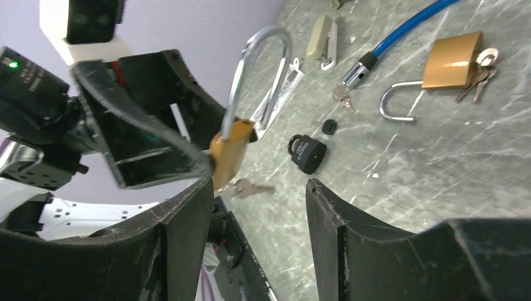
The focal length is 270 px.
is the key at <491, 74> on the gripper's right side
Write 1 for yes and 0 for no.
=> 1
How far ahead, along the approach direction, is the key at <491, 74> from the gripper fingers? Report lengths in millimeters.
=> Around 171 millimeters
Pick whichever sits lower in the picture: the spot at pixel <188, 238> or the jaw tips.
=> The spot at pixel <188, 238>
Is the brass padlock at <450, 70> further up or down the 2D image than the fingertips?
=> Up
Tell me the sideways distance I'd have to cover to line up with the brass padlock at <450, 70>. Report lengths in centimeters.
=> Right 21.7 centimeters
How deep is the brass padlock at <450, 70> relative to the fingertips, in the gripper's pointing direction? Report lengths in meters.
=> Around 0.194 meters
